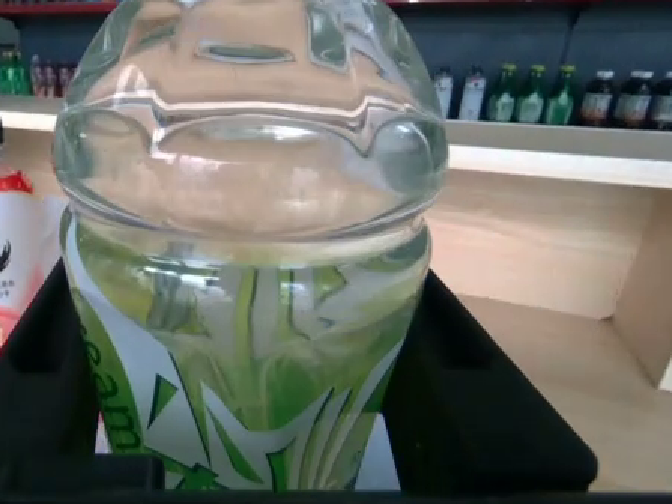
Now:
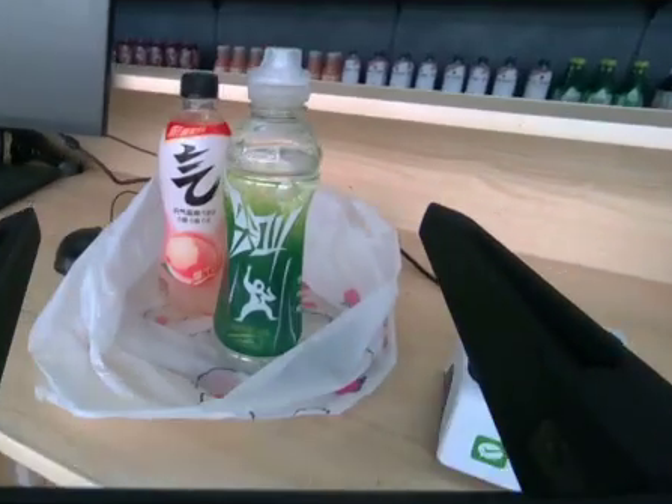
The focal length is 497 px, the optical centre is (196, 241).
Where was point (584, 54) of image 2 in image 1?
[516, 60]
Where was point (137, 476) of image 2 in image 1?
out of view
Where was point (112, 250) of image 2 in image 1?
out of view
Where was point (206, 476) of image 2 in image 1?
out of view
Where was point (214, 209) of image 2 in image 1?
[11, 280]
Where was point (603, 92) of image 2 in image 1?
[535, 97]
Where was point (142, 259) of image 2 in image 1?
out of view
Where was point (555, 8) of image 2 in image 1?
[484, 15]
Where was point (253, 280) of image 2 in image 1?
hidden
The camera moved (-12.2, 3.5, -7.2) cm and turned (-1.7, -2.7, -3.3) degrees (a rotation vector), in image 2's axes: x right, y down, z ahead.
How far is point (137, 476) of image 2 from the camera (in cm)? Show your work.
In image 1: out of view, so can't triangulate
Depth by eye ≈ 30.4 cm
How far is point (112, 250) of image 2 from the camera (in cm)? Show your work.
In image 1: out of view, so can't triangulate
Depth by eye ≈ 41.9 cm
